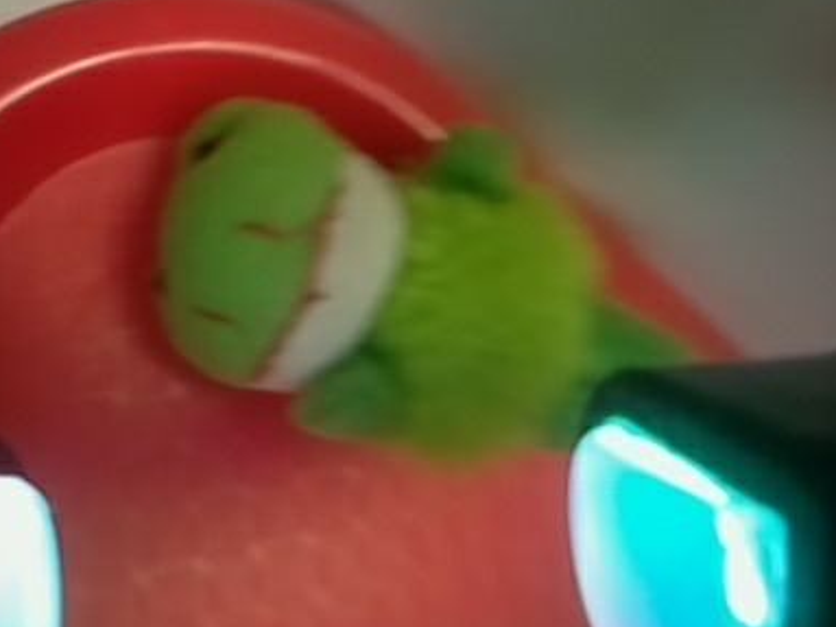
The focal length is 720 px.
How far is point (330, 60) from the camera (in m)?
0.103
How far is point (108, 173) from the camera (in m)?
0.105
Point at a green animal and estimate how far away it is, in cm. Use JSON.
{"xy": [383, 293], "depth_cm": 8.7}
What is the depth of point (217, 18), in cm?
9.9
